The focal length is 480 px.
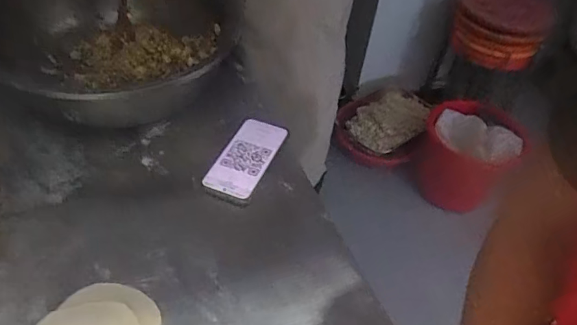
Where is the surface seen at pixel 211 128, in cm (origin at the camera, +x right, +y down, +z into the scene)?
(-12.6, -5.5, 78.1)

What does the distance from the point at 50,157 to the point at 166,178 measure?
0.159 metres

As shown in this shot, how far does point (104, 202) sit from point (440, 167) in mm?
1372

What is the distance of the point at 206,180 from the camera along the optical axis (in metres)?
0.647

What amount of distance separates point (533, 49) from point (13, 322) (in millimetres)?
1683

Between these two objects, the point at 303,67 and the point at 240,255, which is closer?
the point at 240,255

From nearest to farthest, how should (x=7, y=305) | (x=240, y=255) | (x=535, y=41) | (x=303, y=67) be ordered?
(x=7, y=305), (x=240, y=255), (x=303, y=67), (x=535, y=41)

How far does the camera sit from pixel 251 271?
58.3 centimetres

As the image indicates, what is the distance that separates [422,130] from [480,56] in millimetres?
321

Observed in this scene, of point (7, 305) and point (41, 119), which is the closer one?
point (7, 305)

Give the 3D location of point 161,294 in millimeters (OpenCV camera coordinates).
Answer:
(-144, 150, 543)

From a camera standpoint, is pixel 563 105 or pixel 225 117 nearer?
pixel 225 117

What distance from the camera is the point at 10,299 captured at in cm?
51.7

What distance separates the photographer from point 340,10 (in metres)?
0.962

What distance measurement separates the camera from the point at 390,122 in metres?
1.797

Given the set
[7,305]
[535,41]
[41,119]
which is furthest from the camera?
[535,41]

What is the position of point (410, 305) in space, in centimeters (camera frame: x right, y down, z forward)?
(41.7, 49.2, 164.0)

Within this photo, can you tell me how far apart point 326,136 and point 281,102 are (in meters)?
0.231

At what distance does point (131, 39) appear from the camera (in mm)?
775

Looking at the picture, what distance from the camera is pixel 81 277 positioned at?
0.547m

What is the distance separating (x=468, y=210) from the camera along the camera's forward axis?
5.746ft

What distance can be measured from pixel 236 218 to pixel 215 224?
0.093 ft

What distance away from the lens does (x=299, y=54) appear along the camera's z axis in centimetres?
92.7
